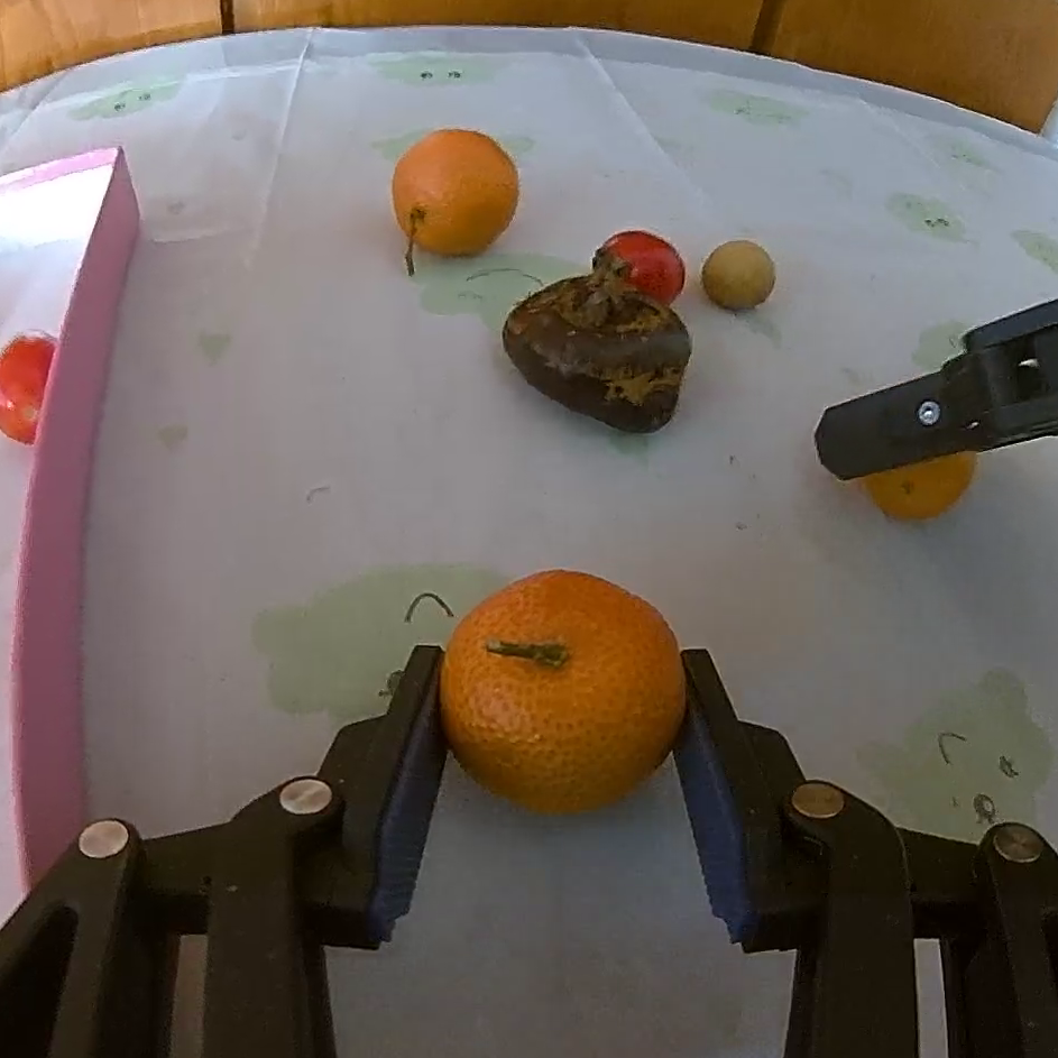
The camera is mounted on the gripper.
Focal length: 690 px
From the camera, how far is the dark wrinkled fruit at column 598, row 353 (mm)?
165 mm

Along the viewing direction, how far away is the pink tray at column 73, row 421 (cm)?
13.1 cm

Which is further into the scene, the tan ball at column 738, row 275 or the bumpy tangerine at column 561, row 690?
The tan ball

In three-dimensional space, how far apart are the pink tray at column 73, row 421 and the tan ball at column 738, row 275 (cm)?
20.0 cm

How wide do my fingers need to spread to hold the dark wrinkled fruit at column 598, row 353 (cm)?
4.8 cm

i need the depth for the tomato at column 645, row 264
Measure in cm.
20.2 cm

